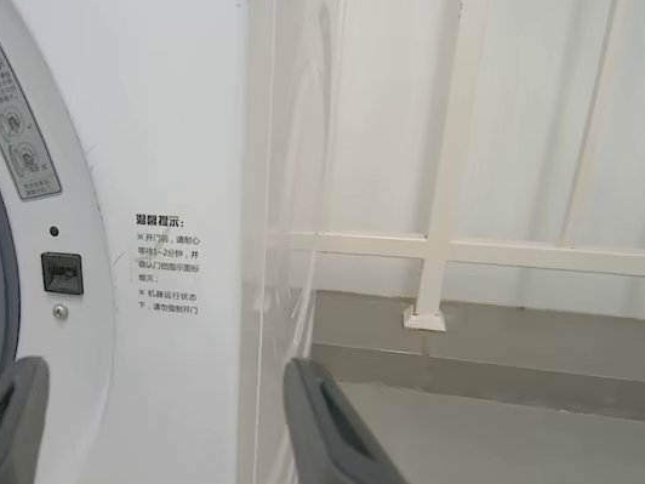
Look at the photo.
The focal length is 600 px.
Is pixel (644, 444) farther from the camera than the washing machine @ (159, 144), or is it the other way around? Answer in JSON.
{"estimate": "pixel (644, 444)"}
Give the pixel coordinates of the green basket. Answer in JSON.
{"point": null}
